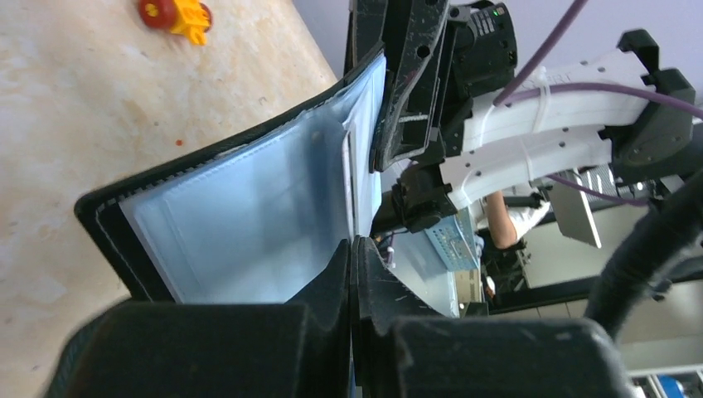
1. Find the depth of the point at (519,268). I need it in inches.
245.1 in
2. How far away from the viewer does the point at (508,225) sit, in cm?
146.7 cm
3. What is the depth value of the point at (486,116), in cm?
35.7 cm
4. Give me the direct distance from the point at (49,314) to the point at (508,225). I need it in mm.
1504 mm
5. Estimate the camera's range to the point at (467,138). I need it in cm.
37.4 cm
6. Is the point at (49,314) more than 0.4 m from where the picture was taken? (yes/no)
No
